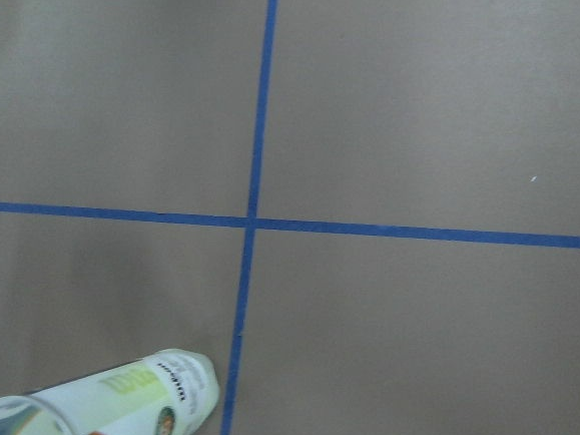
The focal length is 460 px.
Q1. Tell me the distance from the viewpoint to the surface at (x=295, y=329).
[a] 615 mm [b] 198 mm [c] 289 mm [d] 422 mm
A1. d

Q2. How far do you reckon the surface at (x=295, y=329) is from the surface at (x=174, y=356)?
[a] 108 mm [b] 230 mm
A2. a

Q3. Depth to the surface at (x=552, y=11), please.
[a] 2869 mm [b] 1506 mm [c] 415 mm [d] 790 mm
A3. c

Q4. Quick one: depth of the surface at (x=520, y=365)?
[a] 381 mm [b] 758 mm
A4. a

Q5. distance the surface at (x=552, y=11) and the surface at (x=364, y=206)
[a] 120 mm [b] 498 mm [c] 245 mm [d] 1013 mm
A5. c

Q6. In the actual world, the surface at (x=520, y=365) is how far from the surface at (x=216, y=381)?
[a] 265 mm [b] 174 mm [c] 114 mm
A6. a

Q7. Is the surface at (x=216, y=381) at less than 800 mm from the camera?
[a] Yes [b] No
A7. a

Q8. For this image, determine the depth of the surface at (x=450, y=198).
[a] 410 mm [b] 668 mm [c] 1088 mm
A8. a

